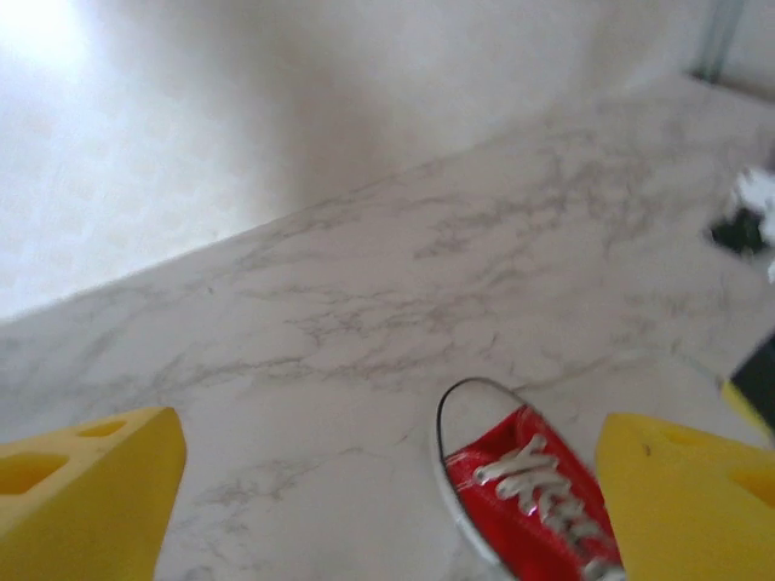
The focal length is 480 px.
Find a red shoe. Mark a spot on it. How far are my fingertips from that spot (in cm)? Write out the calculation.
Where the fingertips would meet: pixel (390, 436), depth ≈ 9.5 cm
Red shoe: pixel (523, 499), depth ≈ 28.6 cm
Ahead = object depth - fingertip depth = 28.6 - 9.5 = 19.1 cm
Right of the fingertips ≈ 8.3 cm
Down from the fingertips ≈ 9.8 cm
Straight-line distance = √(ahead² + right² + down²) = √(19.1² + 8.3² + 9.8²) = 23.0 cm
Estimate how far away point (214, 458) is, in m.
0.383
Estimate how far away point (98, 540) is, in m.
0.070
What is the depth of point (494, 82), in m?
0.626
